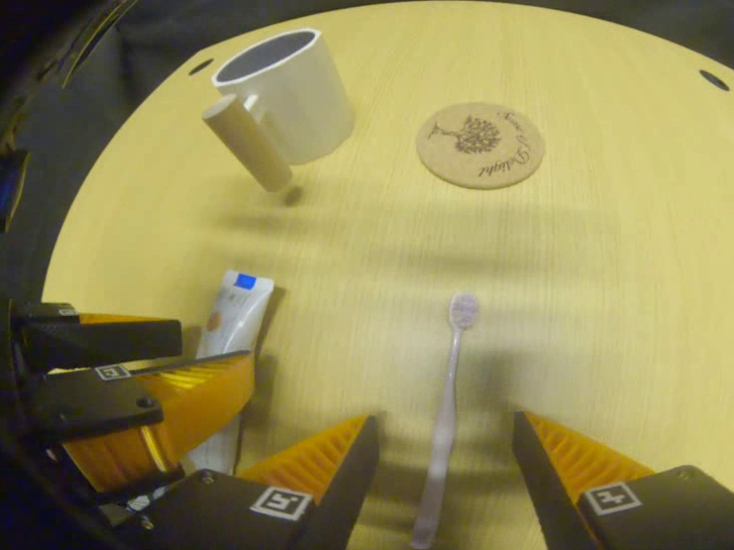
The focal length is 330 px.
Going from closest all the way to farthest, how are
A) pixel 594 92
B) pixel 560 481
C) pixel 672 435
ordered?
pixel 560 481
pixel 672 435
pixel 594 92

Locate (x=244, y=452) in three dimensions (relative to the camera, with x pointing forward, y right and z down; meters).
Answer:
(0.164, -0.084, 0.121)

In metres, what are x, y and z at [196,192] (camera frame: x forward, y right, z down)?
(0.250, -0.155, -0.081)

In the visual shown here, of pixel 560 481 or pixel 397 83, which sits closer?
pixel 560 481

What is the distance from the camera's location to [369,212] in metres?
0.19

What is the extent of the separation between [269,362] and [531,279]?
156mm

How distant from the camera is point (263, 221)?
21.4 cm

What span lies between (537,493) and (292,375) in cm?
13.8

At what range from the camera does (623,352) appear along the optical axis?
0.12m

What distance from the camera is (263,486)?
0.244 ft

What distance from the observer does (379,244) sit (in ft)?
0.60

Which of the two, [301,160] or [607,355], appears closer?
[607,355]

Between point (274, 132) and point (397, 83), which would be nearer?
point (274, 132)

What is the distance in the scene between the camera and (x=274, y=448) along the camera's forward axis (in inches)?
6.31

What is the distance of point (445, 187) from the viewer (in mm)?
185

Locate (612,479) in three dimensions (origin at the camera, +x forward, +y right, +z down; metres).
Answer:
(0.060, 0.071, 0.075)

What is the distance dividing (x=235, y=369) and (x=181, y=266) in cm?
13.4

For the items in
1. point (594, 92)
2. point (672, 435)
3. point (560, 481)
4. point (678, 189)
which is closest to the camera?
point (560, 481)

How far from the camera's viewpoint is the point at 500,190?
0.576 ft

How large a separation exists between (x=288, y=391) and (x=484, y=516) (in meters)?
0.13

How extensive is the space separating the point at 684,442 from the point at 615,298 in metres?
0.12

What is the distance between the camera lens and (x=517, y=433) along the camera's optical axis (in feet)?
0.40

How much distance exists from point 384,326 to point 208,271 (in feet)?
0.45
